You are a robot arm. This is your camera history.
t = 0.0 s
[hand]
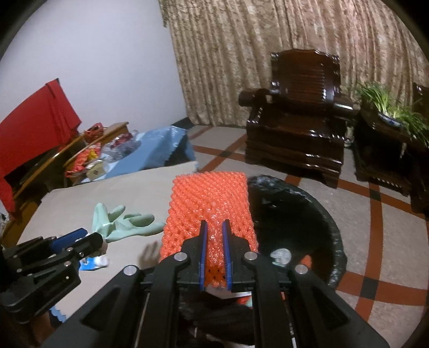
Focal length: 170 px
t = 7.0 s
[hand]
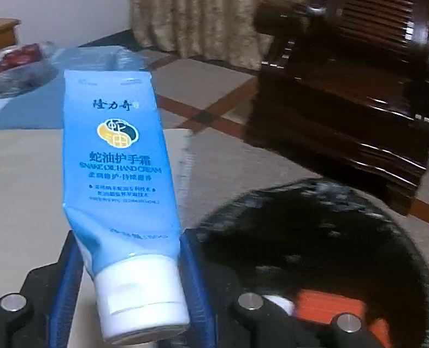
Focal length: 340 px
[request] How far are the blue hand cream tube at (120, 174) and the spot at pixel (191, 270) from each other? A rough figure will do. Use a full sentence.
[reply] The straight-line distance between the blue hand cream tube at (120, 174) and the spot at pixel (191, 270) is 5 cm.
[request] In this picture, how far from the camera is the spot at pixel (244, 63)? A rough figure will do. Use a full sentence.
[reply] The estimated depth of the spot at pixel (244, 63) from the camera is 228 cm.
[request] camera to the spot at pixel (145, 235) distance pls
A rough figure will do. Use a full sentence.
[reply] By my estimate, the spot at pixel (145, 235) is 11 cm from the camera.
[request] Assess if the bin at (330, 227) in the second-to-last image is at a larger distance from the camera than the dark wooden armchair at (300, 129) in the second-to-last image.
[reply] no
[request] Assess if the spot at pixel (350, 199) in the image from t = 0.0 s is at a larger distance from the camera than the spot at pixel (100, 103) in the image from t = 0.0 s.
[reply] no
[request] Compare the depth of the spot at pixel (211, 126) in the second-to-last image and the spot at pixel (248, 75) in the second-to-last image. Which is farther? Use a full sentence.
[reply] Of the spot at pixel (211, 126) in the second-to-last image and the spot at pixel (248, 75) in the second-to-last image, the more distant from the viewpoint is the spot at pixel (211, 126) in the second-to-last image.
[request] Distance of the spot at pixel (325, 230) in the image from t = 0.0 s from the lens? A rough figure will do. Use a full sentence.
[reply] The picture puts the spot at pixel (325, 230) in the image from t = 0.0 s at a depth of 25 cm.
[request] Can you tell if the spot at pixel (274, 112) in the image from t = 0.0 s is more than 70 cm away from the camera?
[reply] yes
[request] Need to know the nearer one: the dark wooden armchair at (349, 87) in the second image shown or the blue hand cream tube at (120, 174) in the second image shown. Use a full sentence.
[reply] From the camera's viewpoint, the closer of the dark wooden armchair at (349, 87) in the second image shown and the blue hand cream tube at (120, 174) in the second image shown is the blue hand cream tube.
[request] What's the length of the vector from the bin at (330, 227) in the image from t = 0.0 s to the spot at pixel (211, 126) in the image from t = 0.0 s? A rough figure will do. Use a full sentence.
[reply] The 3D distance between the bin at (330, 227) in the image from t = 0.0 s and the spot at pixel (211, 126) in the image from t = 0.0 s comes to 240 cm.
